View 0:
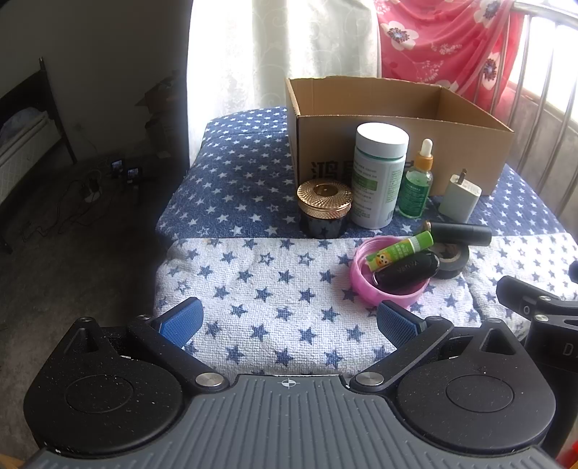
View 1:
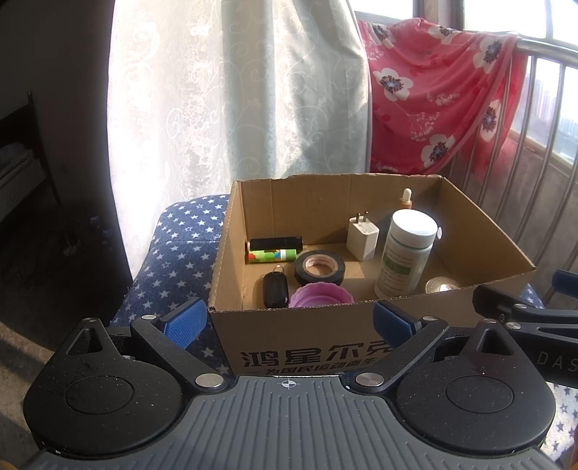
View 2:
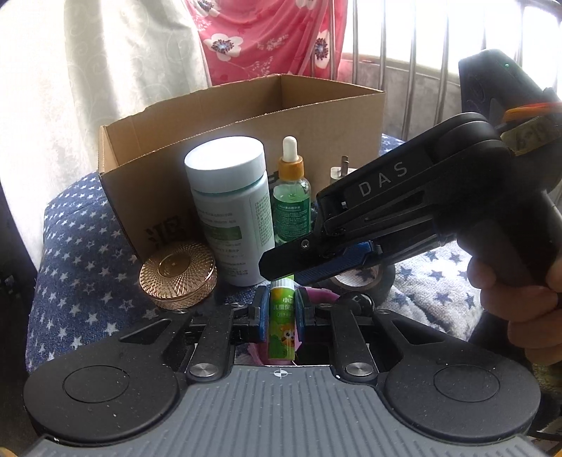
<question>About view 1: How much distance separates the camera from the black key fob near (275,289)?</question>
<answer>Maybe 31.4 centimeters.</answer>
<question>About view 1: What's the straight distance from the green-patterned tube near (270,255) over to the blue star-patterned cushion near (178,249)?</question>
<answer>It comes to 15.2 centimeters.</answer>
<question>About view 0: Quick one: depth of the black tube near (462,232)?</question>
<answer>About 22.8 centimeters.</answer>
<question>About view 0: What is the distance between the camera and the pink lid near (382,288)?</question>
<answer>21.9 centimeters, roughly.</answer>
